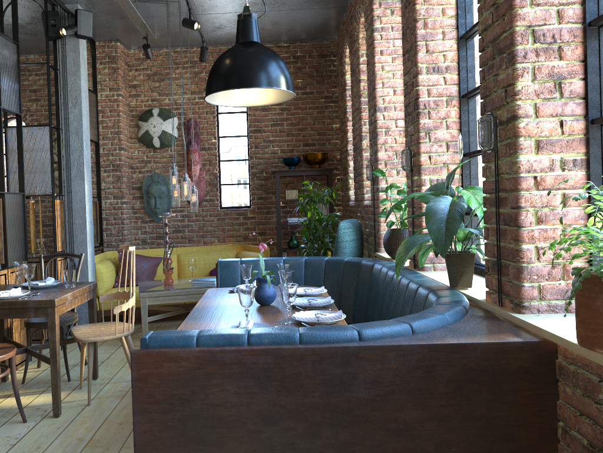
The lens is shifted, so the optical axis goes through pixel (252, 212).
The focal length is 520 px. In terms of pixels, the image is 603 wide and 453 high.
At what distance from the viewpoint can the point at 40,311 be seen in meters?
3.15

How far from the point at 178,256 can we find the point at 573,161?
5020 millimetres

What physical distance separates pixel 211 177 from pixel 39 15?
8.69 ft

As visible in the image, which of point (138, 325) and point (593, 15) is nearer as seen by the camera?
point (593, 15)

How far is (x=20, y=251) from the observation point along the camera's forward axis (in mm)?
4309

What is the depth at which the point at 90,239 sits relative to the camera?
530 centimetres

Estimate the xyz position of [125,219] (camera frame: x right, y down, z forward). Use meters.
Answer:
(-1.56, 0.07, 6.36)

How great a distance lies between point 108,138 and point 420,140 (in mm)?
4318

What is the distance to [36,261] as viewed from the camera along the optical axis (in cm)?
497

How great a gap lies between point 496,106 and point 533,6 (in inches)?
14.3

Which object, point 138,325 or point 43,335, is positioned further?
point 138,325

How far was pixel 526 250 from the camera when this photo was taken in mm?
1859

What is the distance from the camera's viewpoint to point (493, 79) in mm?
2024

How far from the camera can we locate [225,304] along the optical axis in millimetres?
3130

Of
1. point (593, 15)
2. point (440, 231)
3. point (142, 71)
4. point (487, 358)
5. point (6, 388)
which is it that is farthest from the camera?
point (142, 71)

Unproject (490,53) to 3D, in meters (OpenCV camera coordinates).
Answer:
(0.94, -0.63, 2.04)

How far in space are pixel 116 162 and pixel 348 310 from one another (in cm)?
374

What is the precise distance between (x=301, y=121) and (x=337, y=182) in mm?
912

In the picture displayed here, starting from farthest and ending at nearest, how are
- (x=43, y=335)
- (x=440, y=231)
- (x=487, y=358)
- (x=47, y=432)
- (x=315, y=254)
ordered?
(x=315, y=254) > (x=43, y=335) > (x=47, y=432) > (x=440, y=231) > (x=487, y=358)

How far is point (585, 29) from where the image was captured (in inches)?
72.2

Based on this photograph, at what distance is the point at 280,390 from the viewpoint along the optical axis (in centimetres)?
167

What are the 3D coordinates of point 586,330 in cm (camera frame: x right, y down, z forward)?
(91, 32, 141)

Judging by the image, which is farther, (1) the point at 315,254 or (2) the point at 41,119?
(2) the point at 41,119
